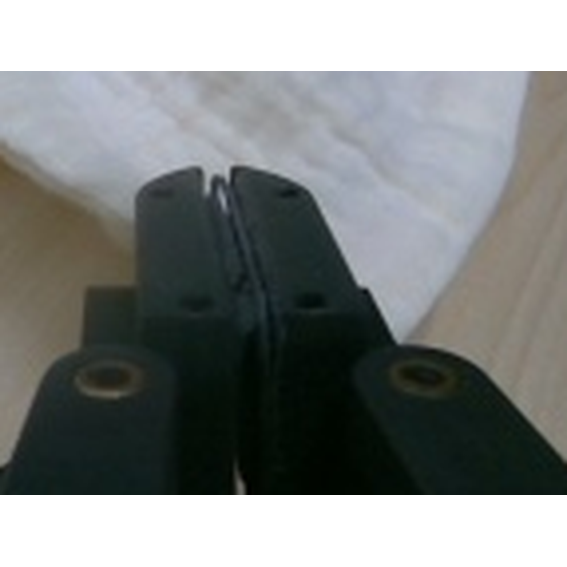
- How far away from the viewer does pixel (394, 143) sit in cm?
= 15
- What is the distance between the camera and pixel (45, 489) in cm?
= 6
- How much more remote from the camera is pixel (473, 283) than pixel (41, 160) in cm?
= 7
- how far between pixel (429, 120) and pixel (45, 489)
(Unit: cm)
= 12
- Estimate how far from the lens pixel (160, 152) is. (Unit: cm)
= 12
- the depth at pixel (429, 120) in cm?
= 16
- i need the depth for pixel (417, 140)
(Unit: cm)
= 15
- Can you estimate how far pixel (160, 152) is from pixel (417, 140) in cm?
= 5
